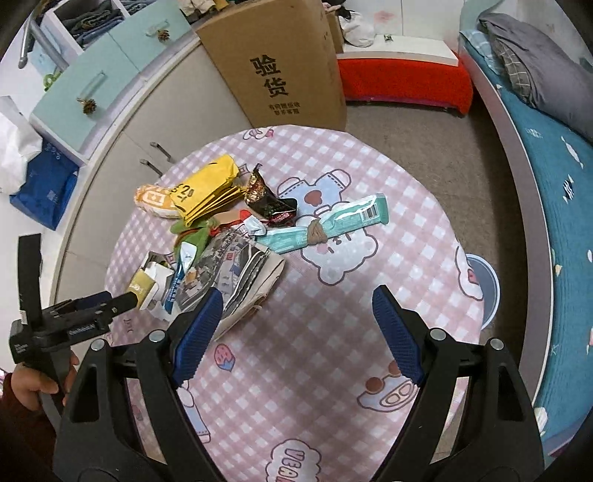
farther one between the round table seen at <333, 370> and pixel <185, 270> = pixel <185, 270>
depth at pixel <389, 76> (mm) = 954
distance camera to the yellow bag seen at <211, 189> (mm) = 247
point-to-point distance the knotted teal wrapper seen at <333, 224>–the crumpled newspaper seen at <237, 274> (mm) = 103
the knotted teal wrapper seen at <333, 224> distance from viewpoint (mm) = 220
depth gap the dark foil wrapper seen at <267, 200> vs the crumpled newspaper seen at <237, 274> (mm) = 42
